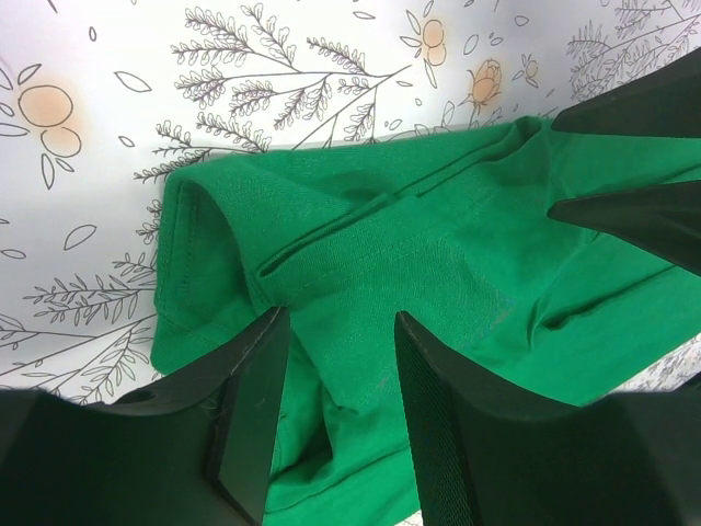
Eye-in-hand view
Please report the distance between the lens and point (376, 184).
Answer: 17.6 cm
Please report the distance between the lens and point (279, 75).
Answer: 14.7 cm
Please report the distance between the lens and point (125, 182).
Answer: 13.6 cm
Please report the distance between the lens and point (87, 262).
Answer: 13.9 cm
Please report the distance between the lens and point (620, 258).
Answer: 31.5 cm
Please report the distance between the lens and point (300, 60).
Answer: 14.9 cm
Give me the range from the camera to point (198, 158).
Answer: 14.5 cm
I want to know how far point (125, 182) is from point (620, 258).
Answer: 32.9 cm
